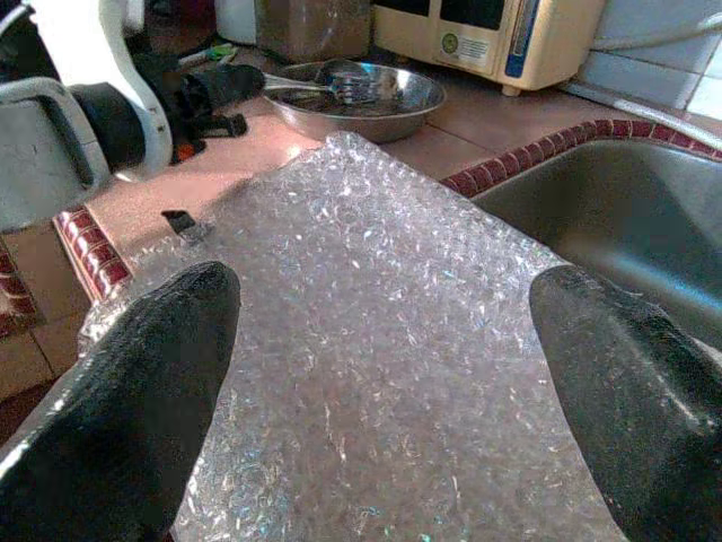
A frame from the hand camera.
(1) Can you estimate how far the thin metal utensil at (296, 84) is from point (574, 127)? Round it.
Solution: roughly 0.26 metres
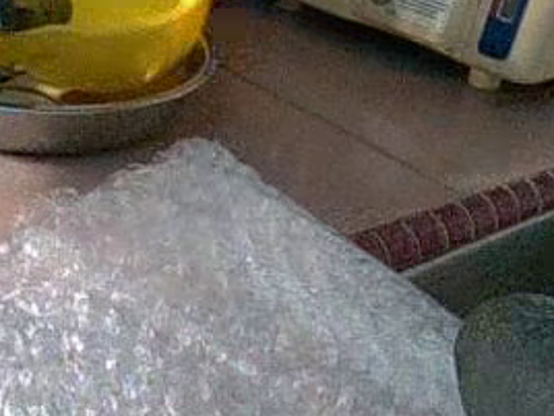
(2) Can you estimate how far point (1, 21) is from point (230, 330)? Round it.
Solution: roughly 0.17 metres
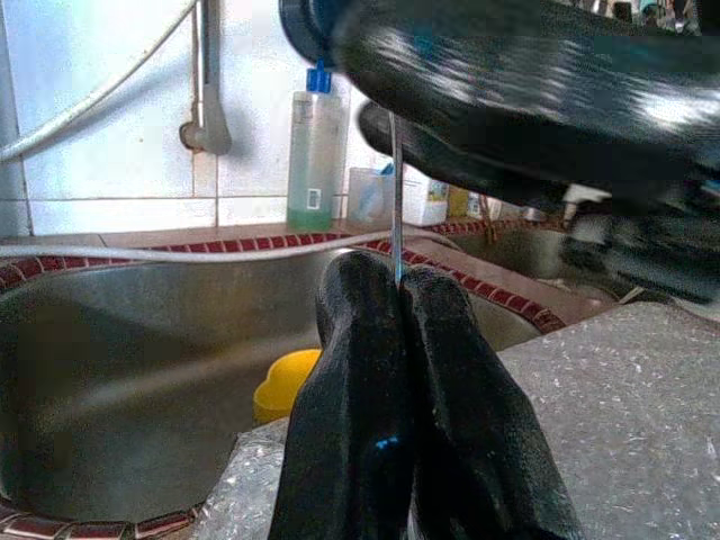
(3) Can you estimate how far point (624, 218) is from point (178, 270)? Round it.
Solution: roughly 0.42 metres
